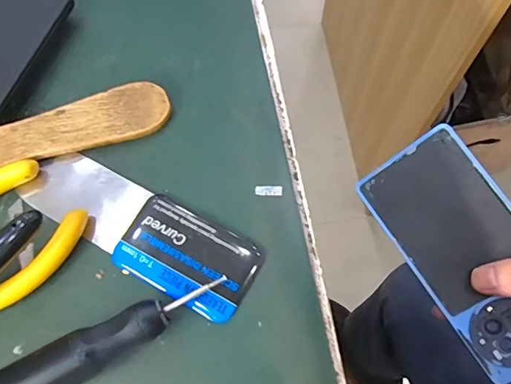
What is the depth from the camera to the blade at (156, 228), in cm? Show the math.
Edge pixels: (40, 168), (249, 289)
Real size across the view: about 9.8 cm
Size in pixels = sqrt((249 - 40)^2 + (289 - 168)^2) = 241 px
Focal length: about 420 px
Distance = focal length * real size / size in pixels = 420 * 9.8 / 241 = 17.1 cm
